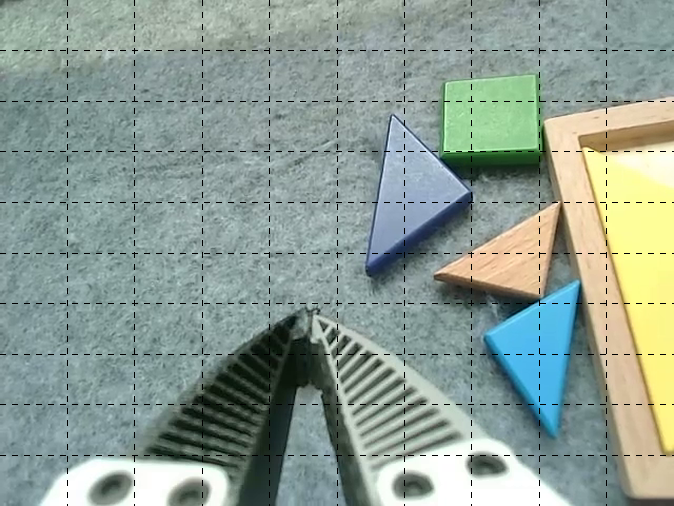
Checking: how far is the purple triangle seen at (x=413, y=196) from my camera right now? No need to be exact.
0.17 meters.
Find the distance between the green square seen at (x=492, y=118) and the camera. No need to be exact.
0.17 meters.
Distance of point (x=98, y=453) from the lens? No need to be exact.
0.18 meters.
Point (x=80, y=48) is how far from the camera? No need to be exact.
0.26 meters.
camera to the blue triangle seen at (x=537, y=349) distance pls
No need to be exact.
0.14 meters.
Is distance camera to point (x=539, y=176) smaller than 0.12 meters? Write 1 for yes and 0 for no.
0
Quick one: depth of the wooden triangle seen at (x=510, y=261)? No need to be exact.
0.15 meters.
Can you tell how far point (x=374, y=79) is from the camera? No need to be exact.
0.20 meters.
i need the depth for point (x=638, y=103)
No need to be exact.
0.16 meters.
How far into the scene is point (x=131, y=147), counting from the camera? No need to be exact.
0.23 meters.
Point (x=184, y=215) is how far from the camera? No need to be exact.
0.20 meters.
